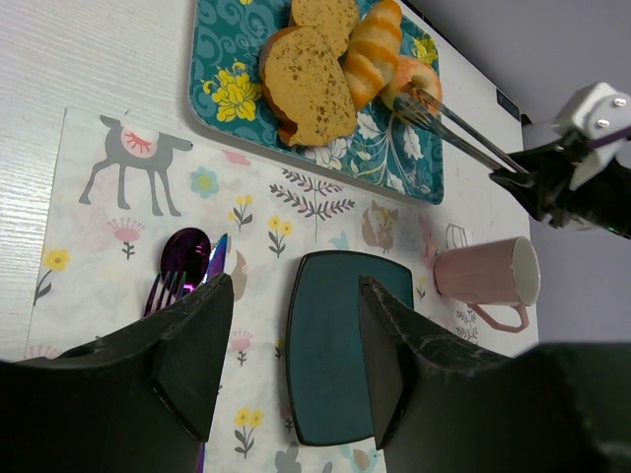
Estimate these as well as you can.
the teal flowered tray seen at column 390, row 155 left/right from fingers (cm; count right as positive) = +11.0
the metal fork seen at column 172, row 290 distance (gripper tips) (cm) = 16.7
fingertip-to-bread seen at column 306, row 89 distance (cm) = 27.2
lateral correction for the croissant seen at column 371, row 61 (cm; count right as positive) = +7.2
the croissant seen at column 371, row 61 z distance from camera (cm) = 42.3
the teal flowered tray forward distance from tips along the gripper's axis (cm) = 31.9
